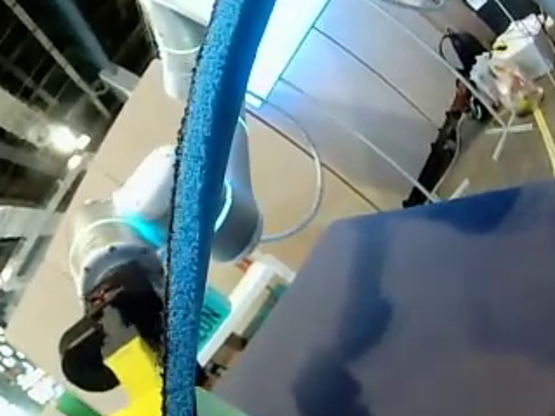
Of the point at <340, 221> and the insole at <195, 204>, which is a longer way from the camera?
the point at <340, 221>
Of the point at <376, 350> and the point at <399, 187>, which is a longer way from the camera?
the point at <399, 187>
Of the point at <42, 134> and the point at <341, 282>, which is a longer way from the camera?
the point at <42, 134>
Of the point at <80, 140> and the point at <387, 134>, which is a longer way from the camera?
the point at <80, 140>
